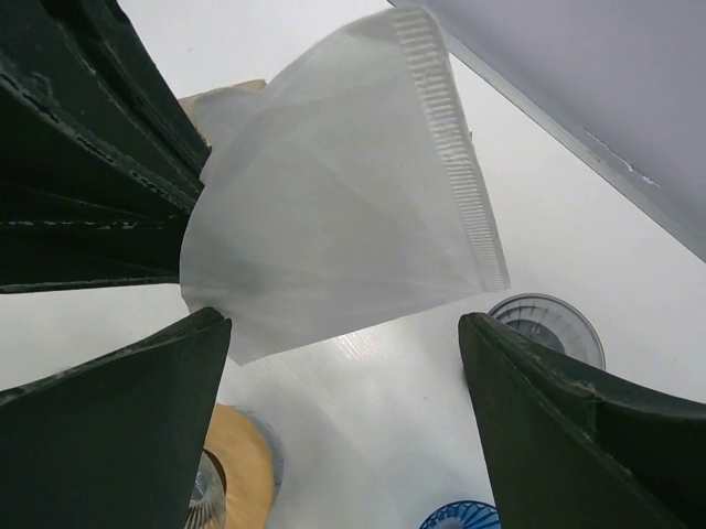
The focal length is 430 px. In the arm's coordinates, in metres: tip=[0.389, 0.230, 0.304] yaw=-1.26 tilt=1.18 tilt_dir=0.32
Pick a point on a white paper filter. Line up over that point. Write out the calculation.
White paper filter: at (342, 217)
Where the gripper would land: (343, 315)
Offset right in the image ≈ 0.001 m
Offset up in the image ≈ 0.019 m
Image right, in the arm's axes = (cos(yaw), sin(yaw)) = (cos(-1.26), sin(-1.26)) = (0.306, -0.952)
Image up, in the arm's axes = (-sin(yaw), cos(yaw)) = (0.952, 0.306)
Move = offset right * image right + offset up * image up = 0.001 * (0.306, -0.952) + 0.019 * (0.952, 0.306) = (0.018, 0.005) m
New position = tip + move = (0.389, 0.230) + (0.018, 0.005) = (0.407, 0.235) m
Length of the move = sqrt(0.018^2 + 0.005^2) = 0.019 m
Lined up to begin with (within 0.02 m)? 0.019 < 0.02, so yes
